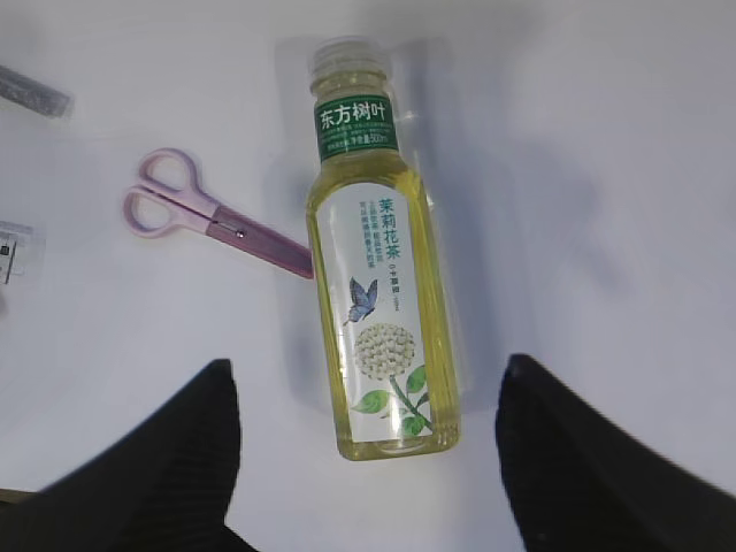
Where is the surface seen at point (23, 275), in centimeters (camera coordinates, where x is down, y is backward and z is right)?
(1.2, -33.8, -20.6)

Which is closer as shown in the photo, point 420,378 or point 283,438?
point 420,378

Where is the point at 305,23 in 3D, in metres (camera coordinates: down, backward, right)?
(-0.134, -0.329, -0.038)

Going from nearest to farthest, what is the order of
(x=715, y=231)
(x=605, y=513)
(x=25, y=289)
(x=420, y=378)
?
1. (x=605, y=513)
2. (x=420, y=378)
3. (x=715, y=231)
4. (x=25, y=289)

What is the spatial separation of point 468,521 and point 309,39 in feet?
0.938

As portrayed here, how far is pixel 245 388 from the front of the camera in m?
0.325

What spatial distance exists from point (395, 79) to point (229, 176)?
0.111 metres

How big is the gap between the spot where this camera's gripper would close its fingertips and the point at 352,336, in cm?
13.9

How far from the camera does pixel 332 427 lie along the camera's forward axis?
32.0 cm

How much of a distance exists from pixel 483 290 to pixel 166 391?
0.192 m

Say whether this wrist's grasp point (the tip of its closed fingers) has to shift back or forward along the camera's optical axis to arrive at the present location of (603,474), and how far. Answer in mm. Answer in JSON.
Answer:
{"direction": "back", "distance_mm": 46}

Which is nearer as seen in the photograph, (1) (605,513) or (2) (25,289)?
(1) (605,513)

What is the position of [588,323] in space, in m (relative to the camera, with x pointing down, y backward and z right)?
(0.038, -0.310, 0.119)

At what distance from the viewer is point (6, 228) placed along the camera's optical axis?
34.0cm

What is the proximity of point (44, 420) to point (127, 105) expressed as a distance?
7.56 inches

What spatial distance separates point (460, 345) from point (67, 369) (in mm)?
230

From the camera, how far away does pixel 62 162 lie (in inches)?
13.34

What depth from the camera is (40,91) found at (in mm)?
335

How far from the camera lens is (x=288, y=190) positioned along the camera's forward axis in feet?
1.072

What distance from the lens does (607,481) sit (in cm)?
7.4

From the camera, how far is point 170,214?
1.078 ft

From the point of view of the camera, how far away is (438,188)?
1.049 feet

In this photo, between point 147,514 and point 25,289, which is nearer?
point 147,514

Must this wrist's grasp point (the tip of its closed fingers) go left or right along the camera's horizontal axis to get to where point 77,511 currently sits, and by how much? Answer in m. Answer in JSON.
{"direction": "left", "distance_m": 0.033}

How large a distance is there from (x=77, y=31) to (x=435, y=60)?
0.215 m

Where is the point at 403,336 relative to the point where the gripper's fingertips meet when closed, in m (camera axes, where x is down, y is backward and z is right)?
(0.012, -0.135, 0.016)

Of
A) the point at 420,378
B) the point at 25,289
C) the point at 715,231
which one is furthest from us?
the point at 25,289
